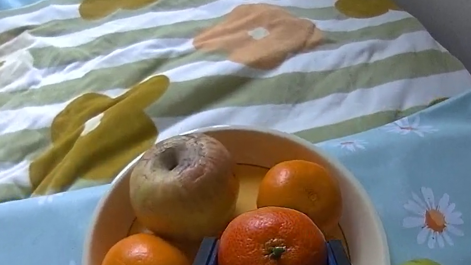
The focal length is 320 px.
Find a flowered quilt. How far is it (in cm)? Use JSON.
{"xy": [171, 43], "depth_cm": 65.9}
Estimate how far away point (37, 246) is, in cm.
20.7
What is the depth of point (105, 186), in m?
0.25
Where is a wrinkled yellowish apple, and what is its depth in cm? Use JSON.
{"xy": [184, 187], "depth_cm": 17.4}
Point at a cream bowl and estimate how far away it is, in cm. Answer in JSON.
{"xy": [357, 228], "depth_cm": 21.7}
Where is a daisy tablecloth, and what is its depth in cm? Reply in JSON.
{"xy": [459, 221], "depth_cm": 24.9}
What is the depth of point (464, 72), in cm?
62.3
